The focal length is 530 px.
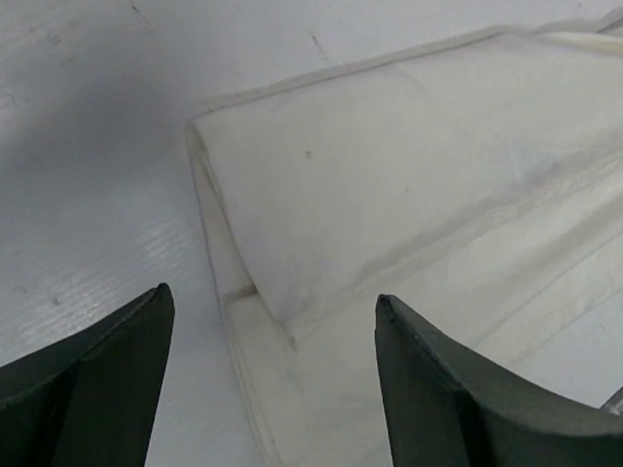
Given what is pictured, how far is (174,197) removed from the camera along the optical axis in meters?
0.251

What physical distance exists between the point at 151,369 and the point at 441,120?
227 mm

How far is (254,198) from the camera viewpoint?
0.261 meters

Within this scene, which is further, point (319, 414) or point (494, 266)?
point (494, 266)

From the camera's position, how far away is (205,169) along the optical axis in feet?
0.833

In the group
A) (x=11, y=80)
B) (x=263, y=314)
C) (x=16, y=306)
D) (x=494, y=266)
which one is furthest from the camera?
(x=494, y=266)

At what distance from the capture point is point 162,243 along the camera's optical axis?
25.4 centimetres

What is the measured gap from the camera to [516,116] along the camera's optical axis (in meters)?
0.322

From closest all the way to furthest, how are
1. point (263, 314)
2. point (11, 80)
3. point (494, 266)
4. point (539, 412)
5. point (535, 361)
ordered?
point (539, 412), point (11, 80), point (263, 314), point (494, 266), point (535, 361)

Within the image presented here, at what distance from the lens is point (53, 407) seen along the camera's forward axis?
0.253 feet

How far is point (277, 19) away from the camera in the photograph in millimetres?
255

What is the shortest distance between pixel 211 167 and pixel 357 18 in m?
0.111

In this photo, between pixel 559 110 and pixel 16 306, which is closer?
pixel 16 306

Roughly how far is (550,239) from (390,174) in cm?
14.2

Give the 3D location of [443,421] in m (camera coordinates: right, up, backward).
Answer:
(0.021, -0.030, -0.084)

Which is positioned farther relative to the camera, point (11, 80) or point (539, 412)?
point (11, 80)

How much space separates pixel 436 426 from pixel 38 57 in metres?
0.209

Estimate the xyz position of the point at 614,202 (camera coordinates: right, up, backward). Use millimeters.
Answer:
(217, 22, -385)

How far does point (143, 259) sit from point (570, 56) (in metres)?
0.282

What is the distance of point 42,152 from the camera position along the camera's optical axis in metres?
0.221

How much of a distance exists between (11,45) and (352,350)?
23.3 centimetres

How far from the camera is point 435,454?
8.8 cm

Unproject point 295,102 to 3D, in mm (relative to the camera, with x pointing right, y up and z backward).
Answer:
(-8, 64, -262)
